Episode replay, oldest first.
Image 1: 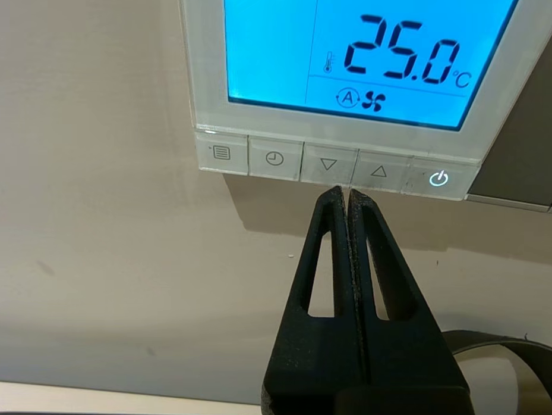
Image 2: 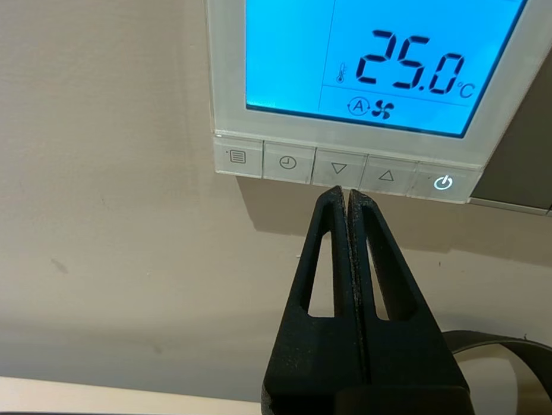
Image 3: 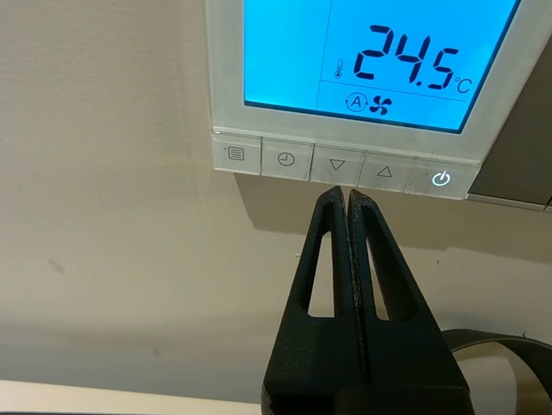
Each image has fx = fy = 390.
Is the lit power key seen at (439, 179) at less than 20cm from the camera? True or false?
True.
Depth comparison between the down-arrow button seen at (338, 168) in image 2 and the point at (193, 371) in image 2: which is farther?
The point at (193, 371) in image 2 is further away.
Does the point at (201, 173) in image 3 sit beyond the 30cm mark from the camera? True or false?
False.
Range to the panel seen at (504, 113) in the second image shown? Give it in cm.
Somewhere near 10.1cm.
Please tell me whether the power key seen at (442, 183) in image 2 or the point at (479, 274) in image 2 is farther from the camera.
I think the point at (479, 274) in image 2.
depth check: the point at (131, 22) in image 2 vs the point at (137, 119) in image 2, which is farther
The point at (137, 119) in image 2 is the farther one.
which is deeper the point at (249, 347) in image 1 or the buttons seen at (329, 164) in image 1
My answer is the point at (249, 347) in image 1.
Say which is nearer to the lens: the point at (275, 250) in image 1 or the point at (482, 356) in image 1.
the point at (275, 250) in image 1
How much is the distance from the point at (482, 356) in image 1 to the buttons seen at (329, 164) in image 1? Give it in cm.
About 18.4cm.
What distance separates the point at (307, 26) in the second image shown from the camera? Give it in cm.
Depth: 9.4cm.
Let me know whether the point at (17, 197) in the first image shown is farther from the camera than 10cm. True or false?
True.
